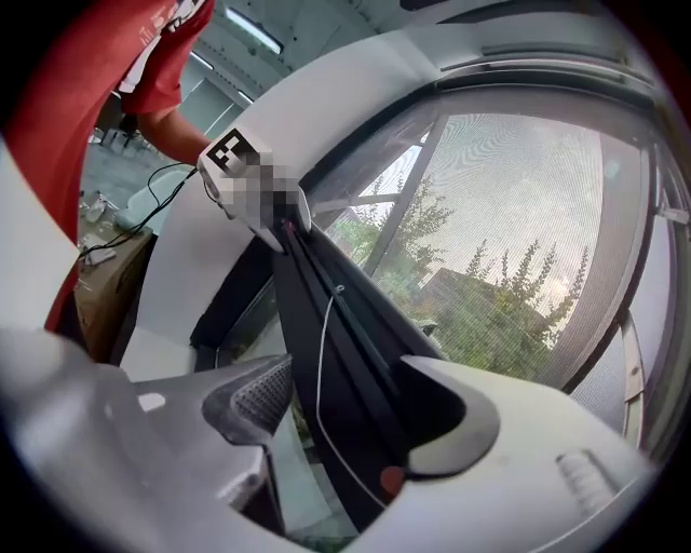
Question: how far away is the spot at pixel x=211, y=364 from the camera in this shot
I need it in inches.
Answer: about 20.8 in

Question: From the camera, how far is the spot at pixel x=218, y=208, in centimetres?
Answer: about 35.0 cm

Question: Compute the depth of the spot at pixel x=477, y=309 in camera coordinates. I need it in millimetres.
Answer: about 338 mm

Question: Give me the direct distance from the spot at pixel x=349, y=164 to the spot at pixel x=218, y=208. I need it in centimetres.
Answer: about 36.9 cm

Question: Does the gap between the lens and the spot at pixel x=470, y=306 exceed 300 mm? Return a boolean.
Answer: true

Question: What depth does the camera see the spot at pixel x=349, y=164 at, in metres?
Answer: about 0.399 m

